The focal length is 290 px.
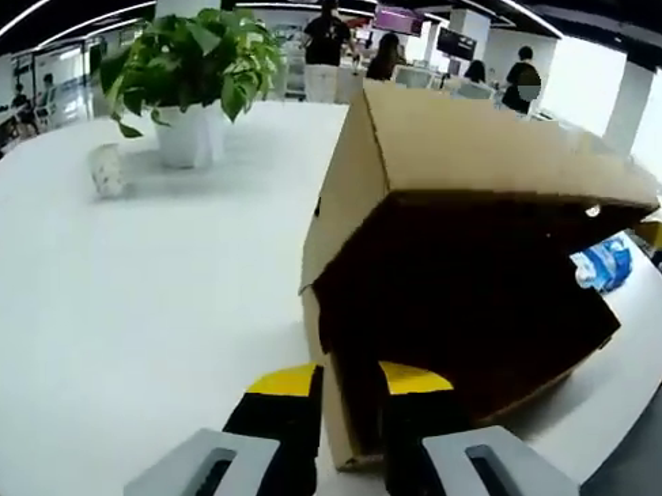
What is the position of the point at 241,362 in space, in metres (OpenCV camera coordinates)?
(-0.080, 0.101, 0.231)

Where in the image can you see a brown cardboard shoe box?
(464, 309)

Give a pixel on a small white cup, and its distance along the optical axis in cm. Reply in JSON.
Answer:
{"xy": [109, 169], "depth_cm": 37.4}

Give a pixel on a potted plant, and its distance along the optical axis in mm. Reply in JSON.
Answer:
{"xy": [192, 64], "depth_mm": 326}

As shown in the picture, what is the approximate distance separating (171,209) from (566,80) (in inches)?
244.04

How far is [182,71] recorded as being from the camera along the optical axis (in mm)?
326

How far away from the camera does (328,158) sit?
573 mm

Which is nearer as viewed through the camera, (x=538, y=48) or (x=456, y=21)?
(x=538, y=48)

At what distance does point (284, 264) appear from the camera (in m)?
0.330

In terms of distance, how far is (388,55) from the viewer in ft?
7.261

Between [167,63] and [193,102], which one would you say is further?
[193,102]

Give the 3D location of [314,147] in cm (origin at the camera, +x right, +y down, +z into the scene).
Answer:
(-3.8, -22.3, 61.3)

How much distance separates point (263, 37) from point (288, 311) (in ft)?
1.621

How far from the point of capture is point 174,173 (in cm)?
47.4

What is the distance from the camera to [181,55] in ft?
1.020

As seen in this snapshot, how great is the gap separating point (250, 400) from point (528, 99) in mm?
3767

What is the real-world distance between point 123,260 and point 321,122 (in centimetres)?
65.1

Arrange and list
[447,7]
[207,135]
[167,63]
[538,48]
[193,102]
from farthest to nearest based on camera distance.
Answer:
[447,7], [538,48], [207,135], [193,102], [167,63]

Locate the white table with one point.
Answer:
[109,324]

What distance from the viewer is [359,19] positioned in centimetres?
499.5

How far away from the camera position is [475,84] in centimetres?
261.0
